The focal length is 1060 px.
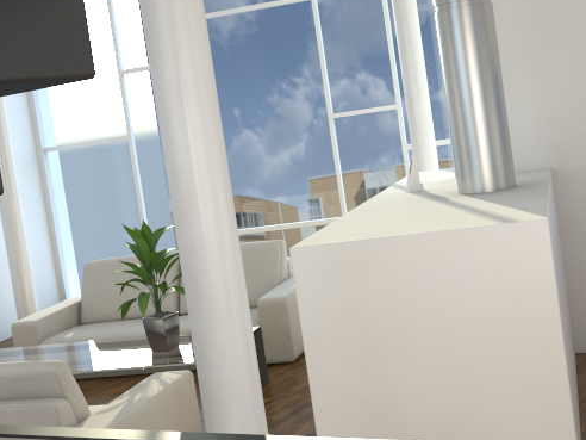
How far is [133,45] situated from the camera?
25.9 ft

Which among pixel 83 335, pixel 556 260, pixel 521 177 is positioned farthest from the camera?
pixel 83 335

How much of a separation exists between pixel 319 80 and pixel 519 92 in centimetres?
297

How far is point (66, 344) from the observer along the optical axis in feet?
17.3

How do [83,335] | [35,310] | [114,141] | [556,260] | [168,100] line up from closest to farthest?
[168,100]
[556,260]
[83,335]
[35,310]
[114,141]

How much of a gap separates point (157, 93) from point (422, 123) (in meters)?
4.09

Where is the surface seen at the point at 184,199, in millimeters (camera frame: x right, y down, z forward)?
(-254, -47, 2451)

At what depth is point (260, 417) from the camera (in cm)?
253

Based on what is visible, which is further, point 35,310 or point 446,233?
point 35,310

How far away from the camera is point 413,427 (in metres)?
3.12

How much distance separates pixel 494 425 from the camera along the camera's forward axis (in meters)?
3.06

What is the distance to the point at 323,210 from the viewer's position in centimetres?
769

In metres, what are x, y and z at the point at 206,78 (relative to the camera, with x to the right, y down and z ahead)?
(-0.20, -0.33, 2.44)

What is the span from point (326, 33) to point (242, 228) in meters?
1.56

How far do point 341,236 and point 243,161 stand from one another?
4.60 meters

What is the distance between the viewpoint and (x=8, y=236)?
23.5ft

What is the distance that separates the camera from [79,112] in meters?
8.06

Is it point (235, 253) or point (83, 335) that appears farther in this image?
point (83, 335)

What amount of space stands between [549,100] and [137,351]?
2.16m

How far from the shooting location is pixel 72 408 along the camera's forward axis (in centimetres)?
342

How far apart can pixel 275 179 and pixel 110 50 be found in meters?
1.61

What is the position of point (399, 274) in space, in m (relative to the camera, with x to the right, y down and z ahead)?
(0.31, 0.16, 3.07)
